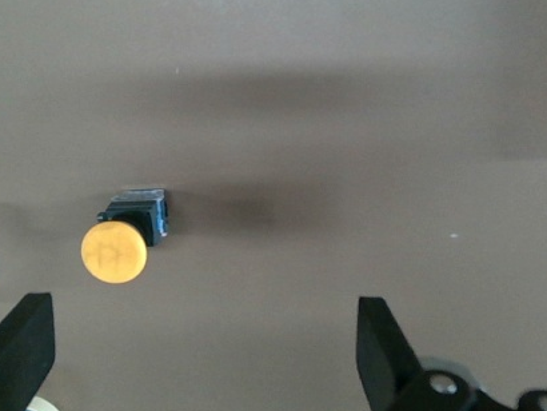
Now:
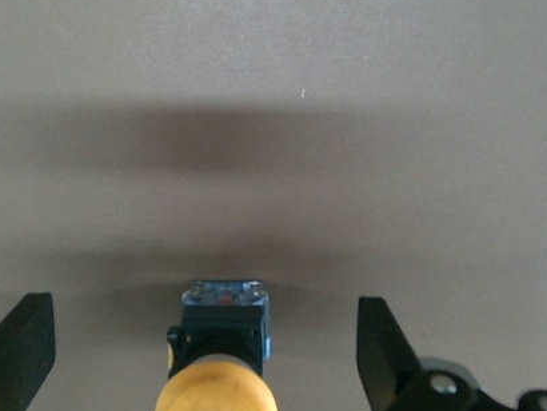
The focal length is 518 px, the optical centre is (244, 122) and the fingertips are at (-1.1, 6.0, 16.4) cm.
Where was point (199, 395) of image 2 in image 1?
[101, 237]
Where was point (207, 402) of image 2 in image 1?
[106, 240]
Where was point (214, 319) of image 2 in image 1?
[126, 208]
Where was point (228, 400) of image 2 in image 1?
[116, 239]
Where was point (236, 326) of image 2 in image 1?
[137, 210]
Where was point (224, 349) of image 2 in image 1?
[122, 220]
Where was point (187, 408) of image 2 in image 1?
[96, 245]
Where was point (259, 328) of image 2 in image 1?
[150, 212]
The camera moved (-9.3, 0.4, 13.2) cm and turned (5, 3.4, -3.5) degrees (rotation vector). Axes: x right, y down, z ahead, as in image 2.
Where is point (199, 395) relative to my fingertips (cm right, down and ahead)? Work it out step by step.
Match in image 1: (101, 237)
Lens distortion: small
With the camera's turn undone = (101, 237) rotated by (-5, -3.4, 3.5) degrees = (55, 278)
Shift in x = 55 − 199 = -144 px
Pixels from centre = 55 − 244 = -189 px
Depth = (focal length × move right − pixels from centre × move ahead) ÷ shift = (518 × (-9.3) − (-189) × 13.2) ÷ (-144) = (-4817.4 − (-2494.8)) ÷ (-144) = -2322.6 ÷ (-144) = 16.1 cm
Right of the camera = (x − centre x) × depth ÷ focal length = (199 − 244) × 16.1 ÷ 518 = -1.4 cm
Down from the camera = (y − centre y) × depth ÷ focal length = (395 − 122) × 16.1 ÷ 518 = 8.5 cm
Offset = (right, down, depth) − fingertips = (-1.4, 8.5, 16.1) − (-1.1, 6.0, 16.4) = (-0.3, 2.5, -0.3) cm
Would closing now pinch that exact spot? no
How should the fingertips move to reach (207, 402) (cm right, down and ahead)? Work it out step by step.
Match in image 1: (106, 240)
Lens distortion: small
With the camera's turn undone = (106, 240) rotated by (-5, -3.4, 3.5) degrees = (60, 281)
Shift in x = 60 − 207 = -147 px
Pixels from centre = 60 − 244 = -184 px
Depth = (focal length × move right − pixels from centre × move ahead) ÷ shift = (518 × (-9.3) − (-184) × 13.2) ÷ (-147) = (-4817.4 − (-2428.8)) ÷ (-147) = -2388.6 ÷ (-147) = 16.2 cm
Right of the camera = (x − centre x) × depth ÷ focal length = (207 − 244) × 16.2 ÷ 518 = -1.2 cm
Down from the camera = (y − centre y) × depth ÷ focal length = (402 − 122) × 16.2 ÷ 518 = 8.8 cm
Offset = (right, down, depth) − fingertips = (-1.2, 8.8, 16.2) − (-1.1, 6.0, 16.4) = (-0.1, 2.8, -0.2) cm
Would closing now pinch that exact spot? no
